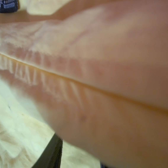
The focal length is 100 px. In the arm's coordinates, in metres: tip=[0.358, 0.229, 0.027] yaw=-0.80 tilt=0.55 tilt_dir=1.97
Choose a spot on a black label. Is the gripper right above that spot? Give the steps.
Black label: at (7, 3)
Where the gripper would land: (81, 128)
Offset right in the picture ≈ -0.095 m
Offset up in the picture ≈ 0.119 m
Picture right, in the arm's axes = (cos(yaw), sin(yaw)) = (cos(-0.80), sin(-0.80)) = (0.697, -0.717)
Picture up, in the arm's axes = (-sin(yaw), cos(yaw)) = (0.717, 0.697)
Move = offset right × picture right + offset up × picture up = -0.095 × (0.697, -0.717) + 0.119 × (0.717, 0.697) = (0.019, 0.151) m
Target = tip + move = (0.358, 0.229) + (0.019, 0.151) = (0.377, 0.380) m
Distance to move = √(0.019² + 0.151²) = 0.152 m
Lined up (within 0.02 m)? 0.152 ≥ 0.02, so no
